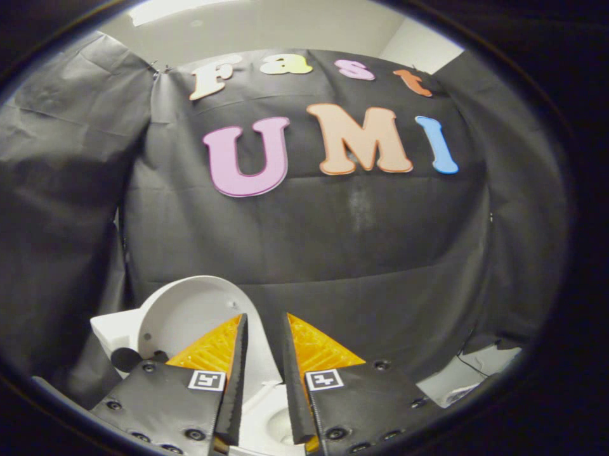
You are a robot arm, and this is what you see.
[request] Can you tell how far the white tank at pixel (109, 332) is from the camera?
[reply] 15.0 centimetres
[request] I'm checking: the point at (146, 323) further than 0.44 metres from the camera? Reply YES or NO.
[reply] NO
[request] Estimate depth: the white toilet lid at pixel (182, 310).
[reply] 26.4 centimetres
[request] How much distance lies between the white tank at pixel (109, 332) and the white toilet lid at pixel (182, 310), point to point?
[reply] 13.4 centimetres
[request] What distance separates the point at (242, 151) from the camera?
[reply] 62.0 centimetres
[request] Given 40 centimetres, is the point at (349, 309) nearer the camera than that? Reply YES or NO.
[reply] NO
